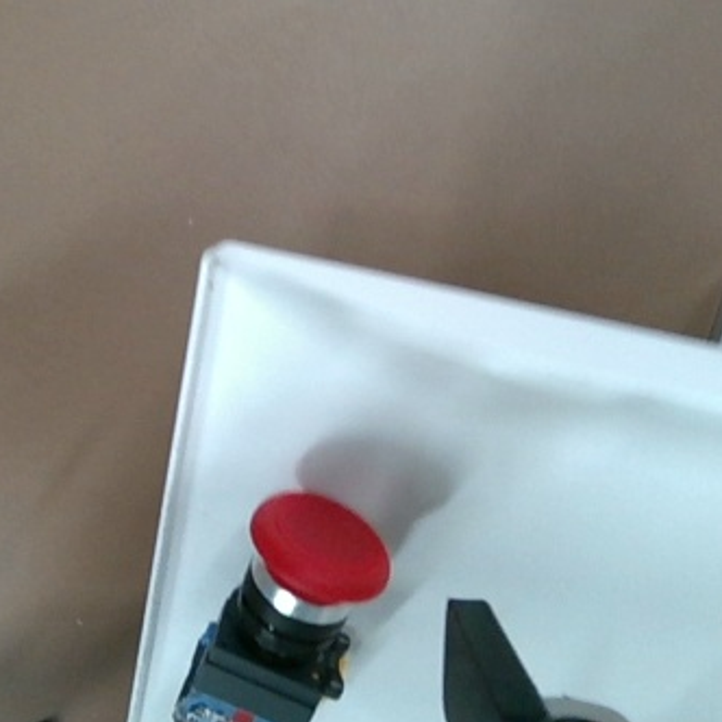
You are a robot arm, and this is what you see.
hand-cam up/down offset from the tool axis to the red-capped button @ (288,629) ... Down: 3 cm.
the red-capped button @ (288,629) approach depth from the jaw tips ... 6 cm.
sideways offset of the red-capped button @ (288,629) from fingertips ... Right: 2 cm.
